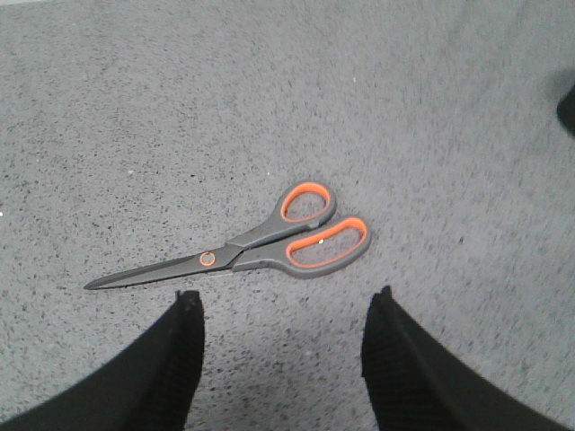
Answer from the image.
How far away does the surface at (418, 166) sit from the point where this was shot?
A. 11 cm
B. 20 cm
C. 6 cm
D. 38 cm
D. 38 cm
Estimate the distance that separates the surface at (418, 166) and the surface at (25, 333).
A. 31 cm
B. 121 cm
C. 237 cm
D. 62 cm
A. 31 cm
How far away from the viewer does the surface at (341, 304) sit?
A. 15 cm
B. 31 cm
B. 31 cm
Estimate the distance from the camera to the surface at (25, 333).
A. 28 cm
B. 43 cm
A. 28 cm
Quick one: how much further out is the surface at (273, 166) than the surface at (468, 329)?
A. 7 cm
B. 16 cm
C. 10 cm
A. 7 cm
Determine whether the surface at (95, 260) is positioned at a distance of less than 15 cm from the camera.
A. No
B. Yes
A. No
